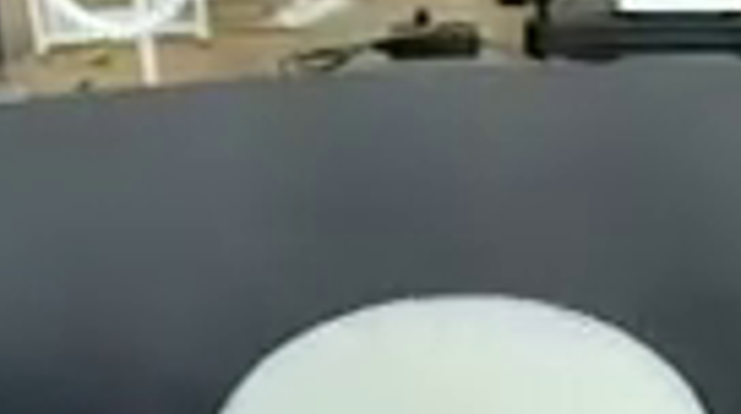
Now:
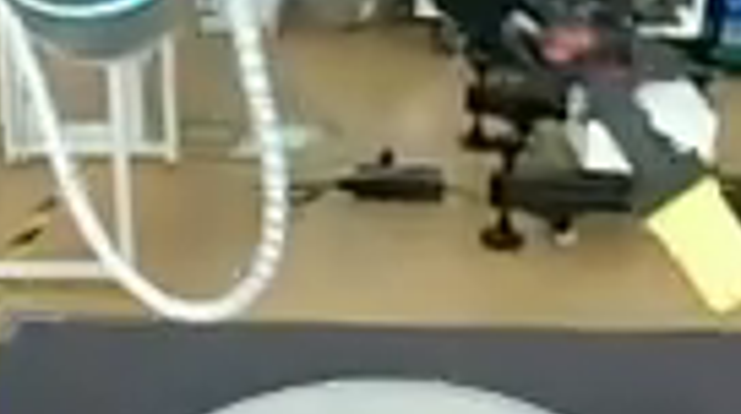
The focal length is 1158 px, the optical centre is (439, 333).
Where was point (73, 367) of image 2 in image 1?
[36, 135]
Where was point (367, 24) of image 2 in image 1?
out of view
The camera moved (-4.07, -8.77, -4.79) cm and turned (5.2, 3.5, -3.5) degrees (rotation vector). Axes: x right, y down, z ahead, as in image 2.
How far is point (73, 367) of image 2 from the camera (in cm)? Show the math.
In image 1: (36, 135)
Lens distortion: too large to triangulate
Depth by eye: about 63.5 cm
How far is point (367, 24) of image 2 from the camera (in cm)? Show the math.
In image 1: out of view, so can't triangulate
Depth by eye: about 404.2 cm
